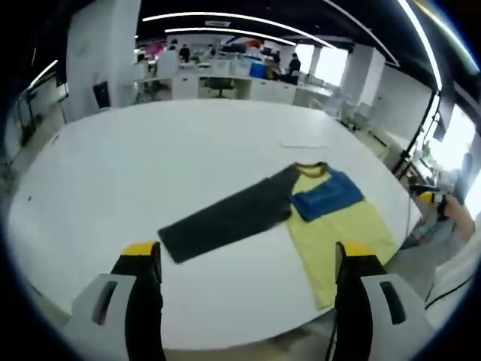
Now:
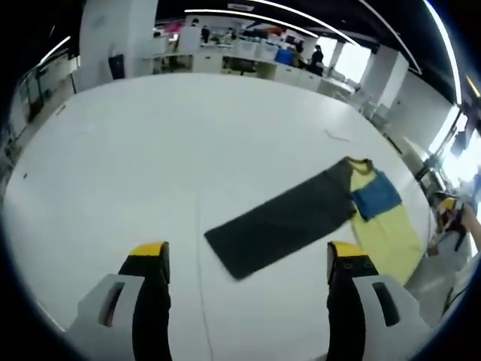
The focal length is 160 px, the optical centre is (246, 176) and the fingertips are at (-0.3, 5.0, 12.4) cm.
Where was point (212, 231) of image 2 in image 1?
[163, 229]
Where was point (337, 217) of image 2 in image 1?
[271, 218]
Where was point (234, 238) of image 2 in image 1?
[179, 233]
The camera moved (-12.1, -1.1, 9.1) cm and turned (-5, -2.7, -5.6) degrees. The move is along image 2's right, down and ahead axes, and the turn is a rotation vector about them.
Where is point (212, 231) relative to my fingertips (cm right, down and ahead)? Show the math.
In image 1: (163, 229)
Lens distortion: too large to triangulate
Depth by eye ≈ 22.9 cm
Right of the camera ≈ -5.2 cm
Down from the camera ≈ 8.3 cm
Offset = (right, down, depth) − fingertips = (-5.2, 8.3, 22.9) − (-0.3, 5.0, 12.4) = (-4.9, 3.3, 10.5) cm
Is that point where the fingertips would close? no
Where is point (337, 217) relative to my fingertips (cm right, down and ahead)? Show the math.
In image 1: (271, 218)
Lens distortion: too large to triangulate
Depth by eye ≈ 28.9 cm
Right of the camera ≈ 19.2 cm
Down from the camera ≈ 8.7 cm
Offset = (right, down, depth) − fingertips = (19.2, 8.7, 28.9) − (-0.3, 5.0, 12.4) = (19.5, 3.7, 16.5) cm
Is that point where the fingertips would close? no
